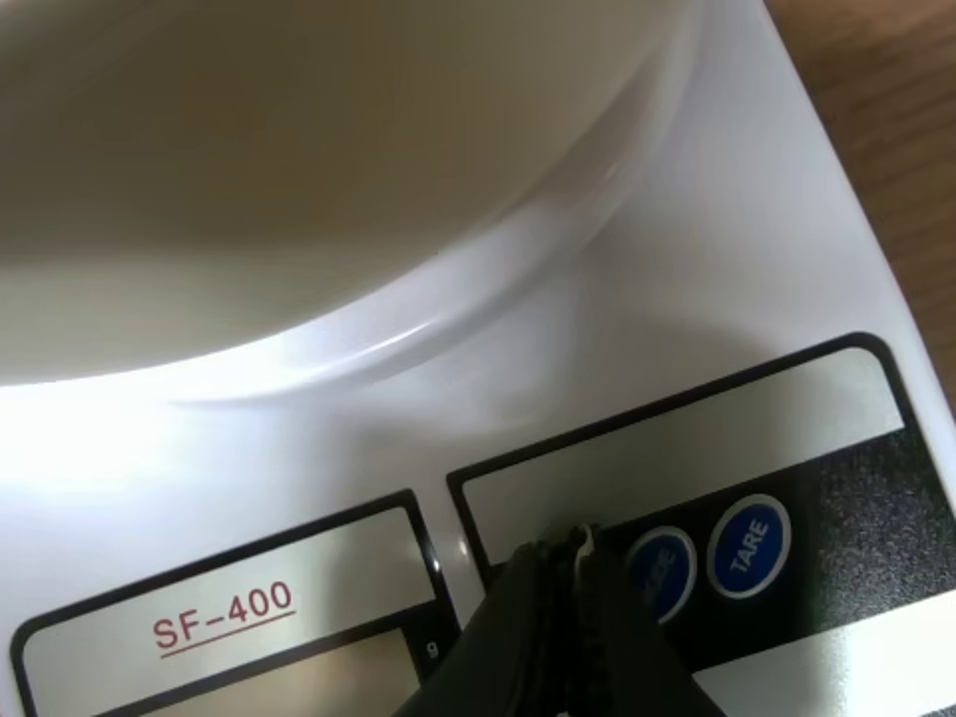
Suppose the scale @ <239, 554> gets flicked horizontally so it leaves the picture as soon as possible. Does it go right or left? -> Left
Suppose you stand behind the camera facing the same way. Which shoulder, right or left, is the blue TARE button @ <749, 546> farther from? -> Left
